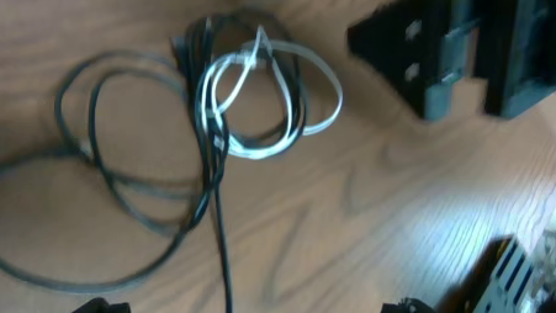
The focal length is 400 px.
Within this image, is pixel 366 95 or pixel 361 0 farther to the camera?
pixel 361 0

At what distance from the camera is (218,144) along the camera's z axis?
0.37 metres

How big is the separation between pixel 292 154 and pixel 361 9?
0.962ft

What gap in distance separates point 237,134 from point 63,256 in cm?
18.7

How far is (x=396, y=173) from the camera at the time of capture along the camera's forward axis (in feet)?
1.65

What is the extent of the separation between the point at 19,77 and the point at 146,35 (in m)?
0.12

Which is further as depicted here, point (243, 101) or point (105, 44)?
point (243, 101)

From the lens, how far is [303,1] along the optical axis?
0.53 meters

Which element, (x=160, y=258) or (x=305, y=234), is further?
(x=305, y=234)

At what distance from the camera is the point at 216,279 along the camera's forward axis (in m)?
0.32

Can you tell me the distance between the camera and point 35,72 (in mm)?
304

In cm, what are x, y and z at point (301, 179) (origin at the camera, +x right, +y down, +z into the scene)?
(2.4, 2.4, 41.4)

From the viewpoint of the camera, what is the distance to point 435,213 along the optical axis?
51.8 centimetres

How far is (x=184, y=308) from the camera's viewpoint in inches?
11.81

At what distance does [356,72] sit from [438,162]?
169 mm

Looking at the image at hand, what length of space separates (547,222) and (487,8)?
0.64m

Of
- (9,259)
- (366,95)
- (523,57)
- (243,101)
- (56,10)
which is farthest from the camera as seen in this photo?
(366,95)

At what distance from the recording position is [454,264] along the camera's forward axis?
19.77 inches

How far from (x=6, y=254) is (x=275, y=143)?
25.0cm

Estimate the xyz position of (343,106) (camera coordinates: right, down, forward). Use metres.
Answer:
(0.078, -0.060, 0.494)

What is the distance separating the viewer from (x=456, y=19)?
17.9 cm

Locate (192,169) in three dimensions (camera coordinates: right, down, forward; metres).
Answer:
(-0.075, 0.012, 0.350)

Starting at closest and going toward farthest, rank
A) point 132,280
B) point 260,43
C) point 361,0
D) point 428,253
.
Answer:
point 132,280, point 260,43, point 428,253, point 361,0
